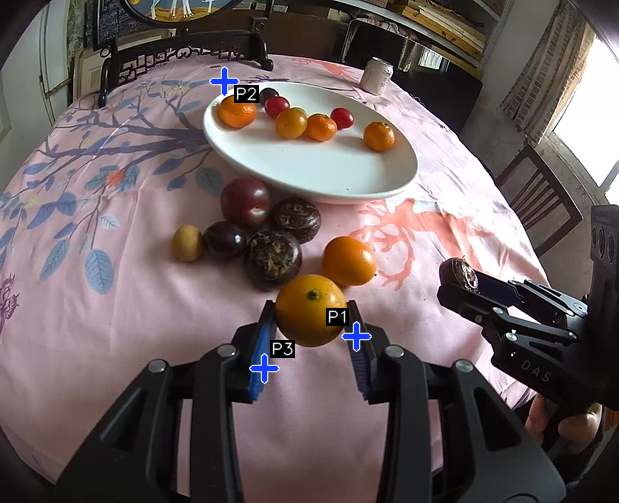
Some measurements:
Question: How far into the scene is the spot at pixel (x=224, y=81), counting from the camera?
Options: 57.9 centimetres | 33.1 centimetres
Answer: 33.1 centimetres

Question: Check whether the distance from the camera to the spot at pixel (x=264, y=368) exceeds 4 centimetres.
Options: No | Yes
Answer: Yes

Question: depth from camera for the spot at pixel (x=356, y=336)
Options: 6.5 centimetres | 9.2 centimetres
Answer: 9.2 centimetres

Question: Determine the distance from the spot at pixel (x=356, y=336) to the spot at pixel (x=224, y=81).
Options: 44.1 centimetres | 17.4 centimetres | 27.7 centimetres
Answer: 44.1 centimetres

